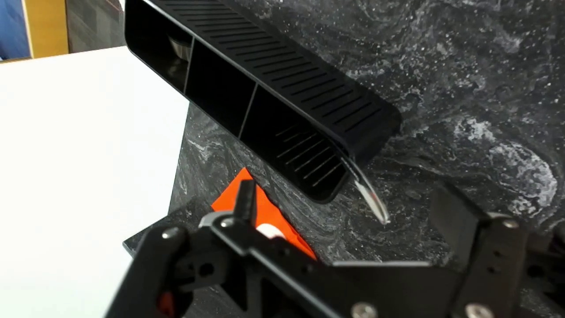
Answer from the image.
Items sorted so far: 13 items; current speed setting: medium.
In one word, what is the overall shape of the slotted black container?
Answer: Rectangular
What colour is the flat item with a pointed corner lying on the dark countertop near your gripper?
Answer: It is bright orange-red.
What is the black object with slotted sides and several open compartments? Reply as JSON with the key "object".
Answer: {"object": "utensil holder"}
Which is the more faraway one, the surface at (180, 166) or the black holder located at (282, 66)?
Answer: the surface at (180, 166)
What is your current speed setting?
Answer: Medium
